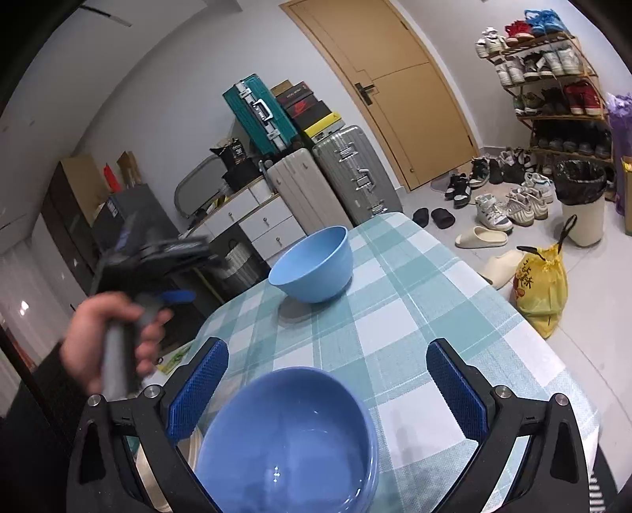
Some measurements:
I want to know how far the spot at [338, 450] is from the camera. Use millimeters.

178 millimeters.

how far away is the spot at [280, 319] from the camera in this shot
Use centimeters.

47.9 centimeters.

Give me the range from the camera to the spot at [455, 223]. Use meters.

1.227 meters.

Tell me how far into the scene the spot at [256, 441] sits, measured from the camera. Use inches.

7.5 inches.

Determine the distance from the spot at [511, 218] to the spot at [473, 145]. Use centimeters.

140.1 centimeters.

